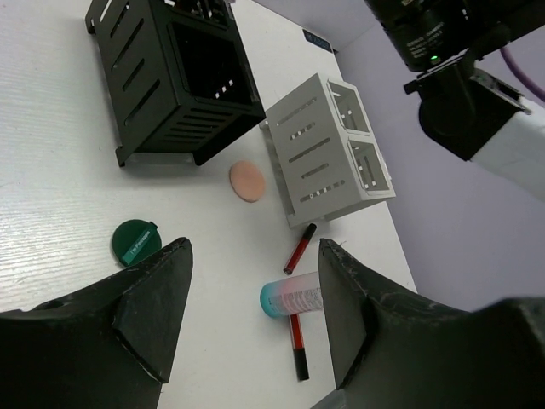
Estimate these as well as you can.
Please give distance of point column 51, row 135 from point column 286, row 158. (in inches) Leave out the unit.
12.0
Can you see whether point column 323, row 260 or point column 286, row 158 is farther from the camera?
point column 286, row 158
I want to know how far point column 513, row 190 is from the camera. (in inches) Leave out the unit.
25.6
